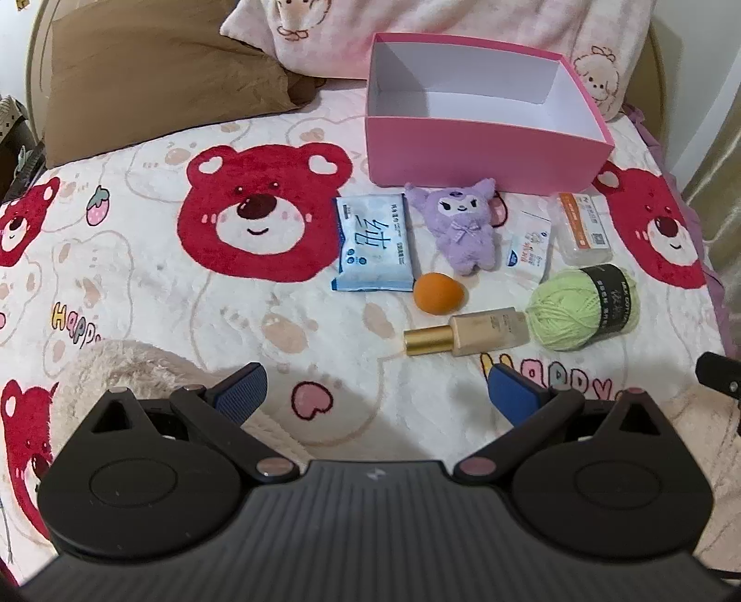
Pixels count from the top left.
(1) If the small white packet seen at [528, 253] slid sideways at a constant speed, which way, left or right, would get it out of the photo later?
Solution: Left
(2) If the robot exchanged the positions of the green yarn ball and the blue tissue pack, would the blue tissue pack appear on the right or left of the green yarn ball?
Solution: Right
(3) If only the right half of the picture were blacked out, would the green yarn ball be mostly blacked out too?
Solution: Yes
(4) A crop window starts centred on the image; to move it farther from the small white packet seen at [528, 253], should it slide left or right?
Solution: Left
